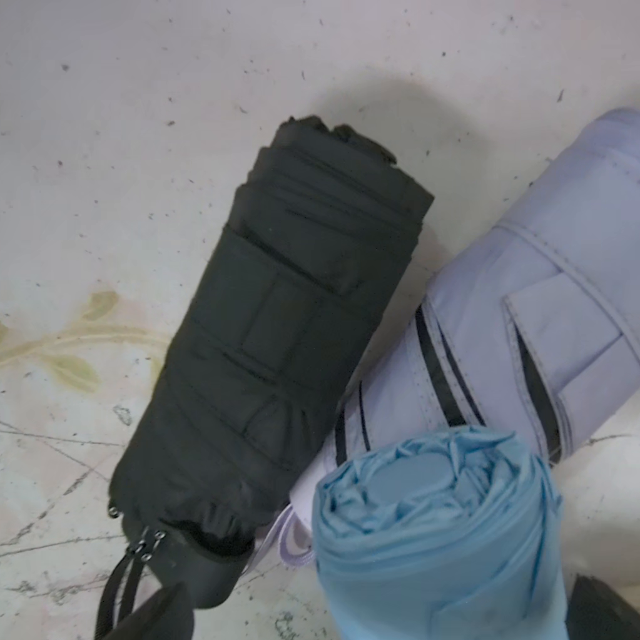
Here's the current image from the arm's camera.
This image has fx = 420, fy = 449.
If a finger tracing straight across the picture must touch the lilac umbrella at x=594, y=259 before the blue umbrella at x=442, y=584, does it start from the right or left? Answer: Right
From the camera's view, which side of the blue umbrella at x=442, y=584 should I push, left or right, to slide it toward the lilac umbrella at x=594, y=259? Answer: Left
